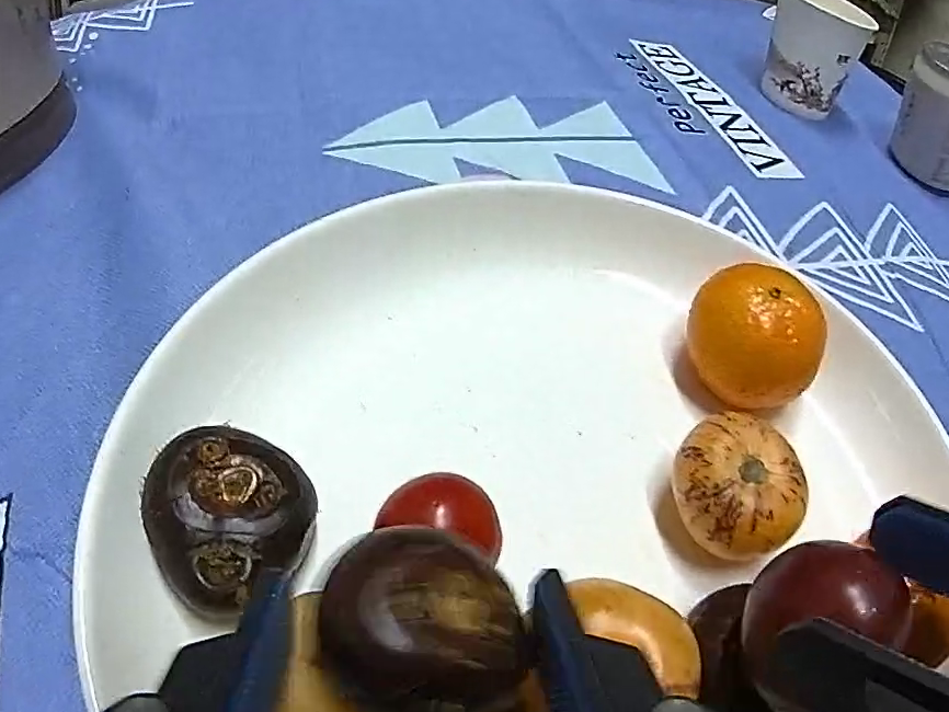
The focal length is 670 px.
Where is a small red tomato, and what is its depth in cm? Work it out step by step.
Position in the image: (449, 503)
Edge pixels: (391, 494), (499, 524)
Size in the image = √((499 − 391)² + (524 − 494)²) = 112 px
Physical size ≈ 2.7 cm
Depth = focal length × physical size / size in the image = 670 × 2.7 / 112 = 16.2 cm
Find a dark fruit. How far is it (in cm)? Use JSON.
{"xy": [230, 508], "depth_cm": 15.3}
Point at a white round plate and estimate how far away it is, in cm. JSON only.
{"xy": [492, 330], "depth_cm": 22.3}
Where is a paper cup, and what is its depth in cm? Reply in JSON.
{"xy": [821, 33], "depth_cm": 31.4}
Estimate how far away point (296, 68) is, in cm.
35.6
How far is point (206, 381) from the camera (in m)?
0.183
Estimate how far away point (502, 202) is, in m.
0.226
